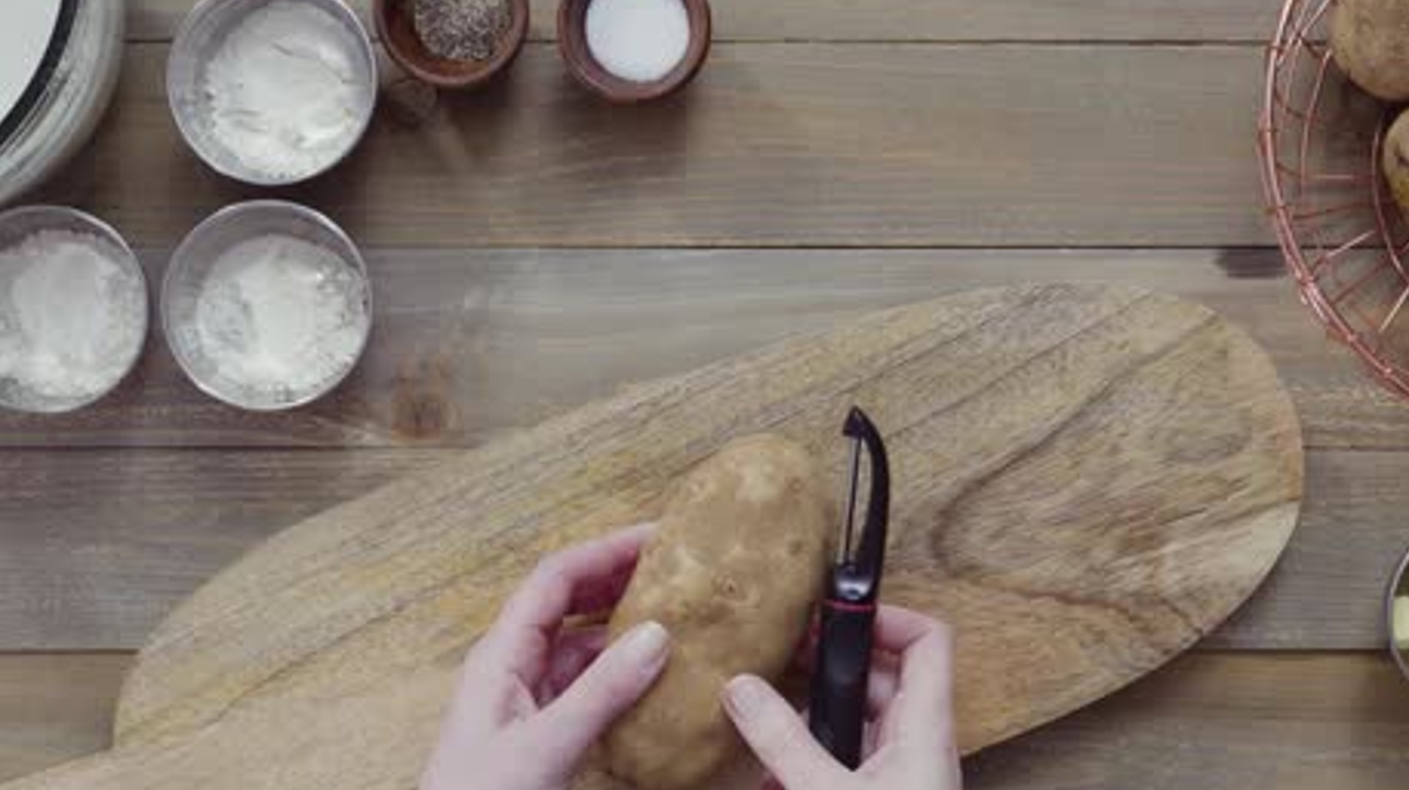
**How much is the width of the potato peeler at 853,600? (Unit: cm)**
1.8 cm.

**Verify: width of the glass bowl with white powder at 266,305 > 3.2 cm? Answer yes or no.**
Yes.

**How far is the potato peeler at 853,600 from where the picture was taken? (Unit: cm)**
75.6 cm.

